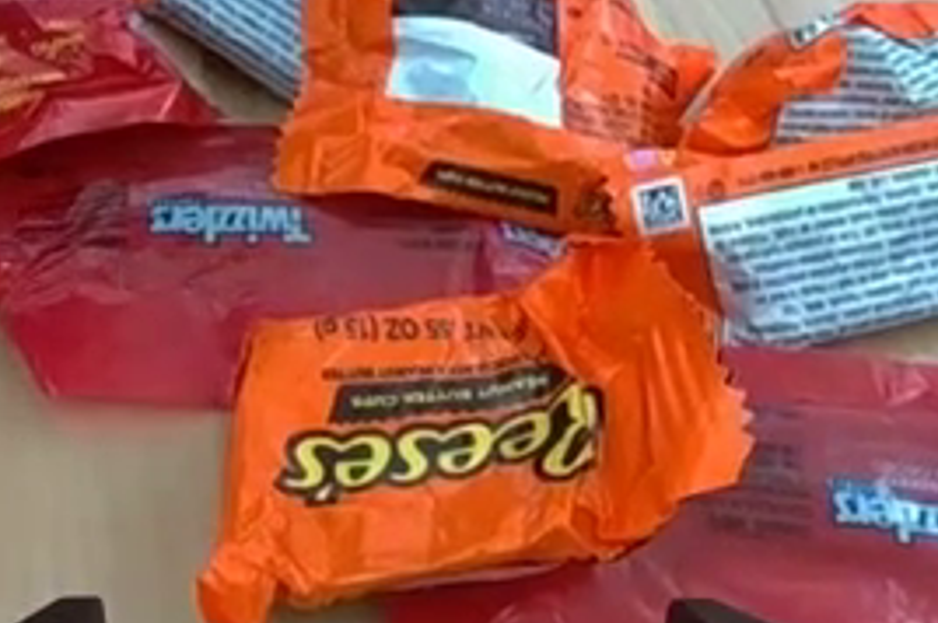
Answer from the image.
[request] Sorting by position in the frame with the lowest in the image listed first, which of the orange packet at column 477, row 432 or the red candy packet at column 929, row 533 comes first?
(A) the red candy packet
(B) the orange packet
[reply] (A) the red candy packet
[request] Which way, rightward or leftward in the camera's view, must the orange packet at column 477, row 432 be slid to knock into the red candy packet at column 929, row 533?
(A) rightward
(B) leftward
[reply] (A) rightward
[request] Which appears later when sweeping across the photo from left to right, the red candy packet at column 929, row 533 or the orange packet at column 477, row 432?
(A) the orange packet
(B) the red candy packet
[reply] (B) the red candy packet
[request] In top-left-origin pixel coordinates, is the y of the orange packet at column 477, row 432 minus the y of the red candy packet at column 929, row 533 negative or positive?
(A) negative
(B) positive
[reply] (A) negative
